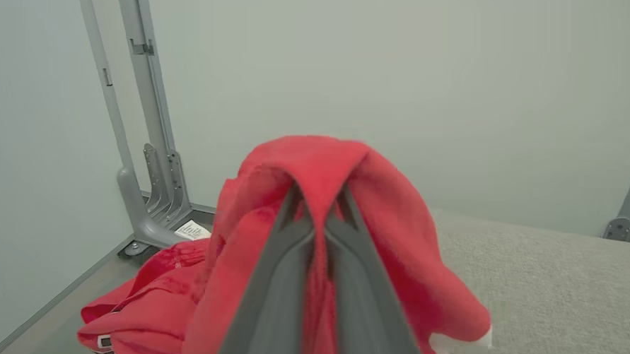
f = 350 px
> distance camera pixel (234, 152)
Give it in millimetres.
Approx. 816 millimetres.
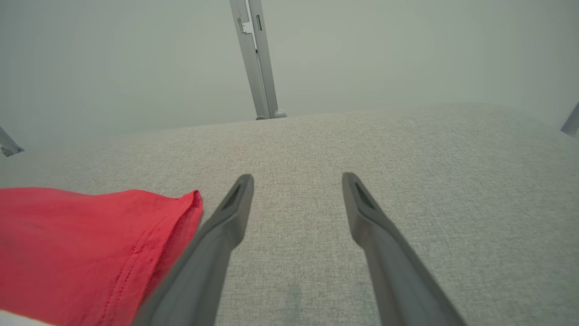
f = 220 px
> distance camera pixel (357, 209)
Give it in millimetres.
Approx. 84 millimetres.
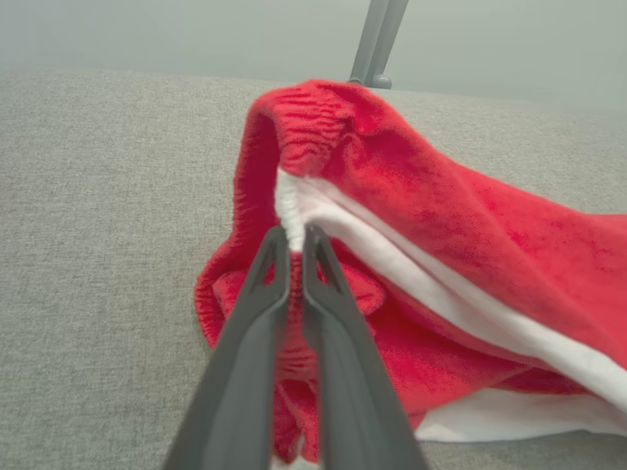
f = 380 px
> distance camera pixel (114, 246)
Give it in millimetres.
Approx. 180 millimetres.
